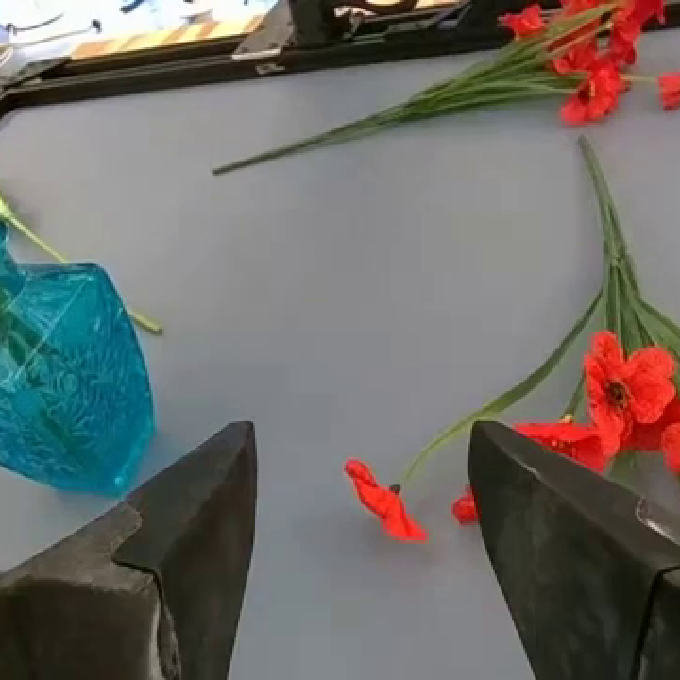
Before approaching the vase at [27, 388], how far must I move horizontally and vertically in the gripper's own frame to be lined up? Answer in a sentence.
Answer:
To center the vase at [27, 388] on the tool axis, the gripper moves 0.11 m to the left and 0.03 m down.
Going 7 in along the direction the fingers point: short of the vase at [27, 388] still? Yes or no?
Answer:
No.
